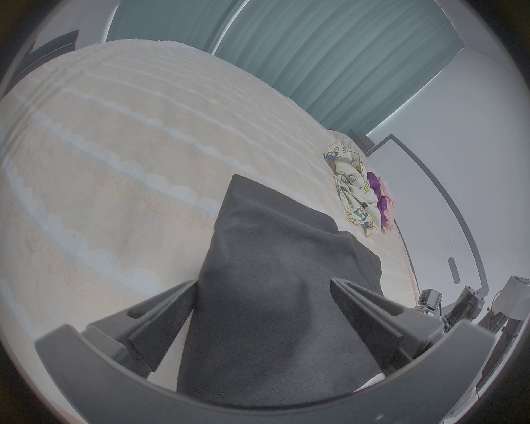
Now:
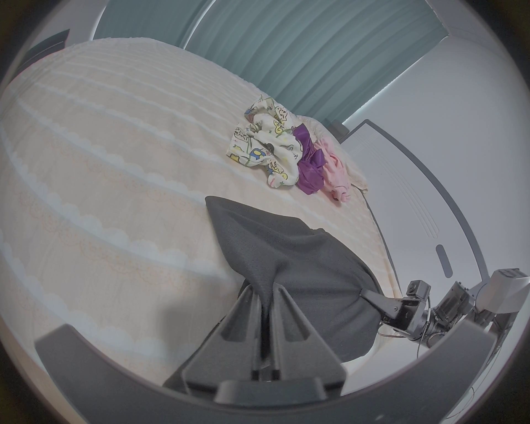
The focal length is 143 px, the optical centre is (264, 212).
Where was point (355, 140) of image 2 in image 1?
[382, 156]
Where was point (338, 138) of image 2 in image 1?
[365, 152]
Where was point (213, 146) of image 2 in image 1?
[340, 212]
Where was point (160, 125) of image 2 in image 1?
[313, 198]
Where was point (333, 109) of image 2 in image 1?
[359, 121]
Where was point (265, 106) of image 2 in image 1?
[349, 158]
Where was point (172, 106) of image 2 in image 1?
[300, 166]
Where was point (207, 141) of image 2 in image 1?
[336, 207]
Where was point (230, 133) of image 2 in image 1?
[336, 191]
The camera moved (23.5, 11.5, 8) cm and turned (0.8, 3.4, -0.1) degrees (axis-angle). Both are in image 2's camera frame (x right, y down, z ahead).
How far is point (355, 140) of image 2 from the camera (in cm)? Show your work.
Same point in image 1: (382, 156)
Lens distortion: too large to triangulate
Estimated depth: about 103.6 cm
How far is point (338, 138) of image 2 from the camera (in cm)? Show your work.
Same point in image 1: (365, 152)
Lens distortion: too large to triangulate
Estimated depth: about 120.9 cm
